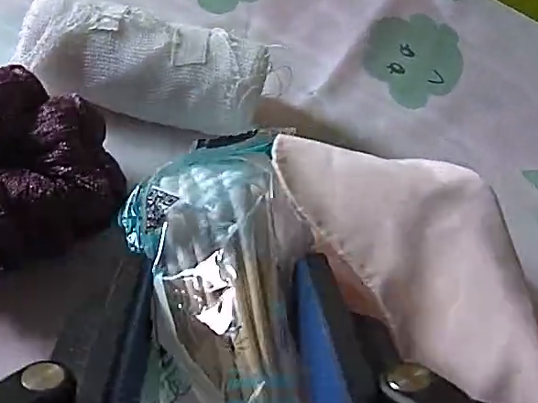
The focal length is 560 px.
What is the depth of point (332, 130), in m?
0.193
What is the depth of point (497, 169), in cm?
19.2
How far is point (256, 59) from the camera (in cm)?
16.7
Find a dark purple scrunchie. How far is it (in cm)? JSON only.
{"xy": [4, 182], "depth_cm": 12.8}
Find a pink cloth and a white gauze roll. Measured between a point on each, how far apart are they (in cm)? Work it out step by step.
Pink cloth: pixel (433, 246), depth: about 11.5 cm
White gauze roll: pixel (148, 63), depth: about 16.5 cm
Offset in the image plane: about 8.1 cm
Depth offset = 16.5 - 11.5 = 5.0 cm
Total distance = sqrt(offset in the image plane^2 + depth offset^2) = sqrt(8.1^2 + 5.0^2) = 9.5 cm
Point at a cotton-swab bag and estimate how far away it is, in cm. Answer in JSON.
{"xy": [214, 272], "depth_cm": 11.0}
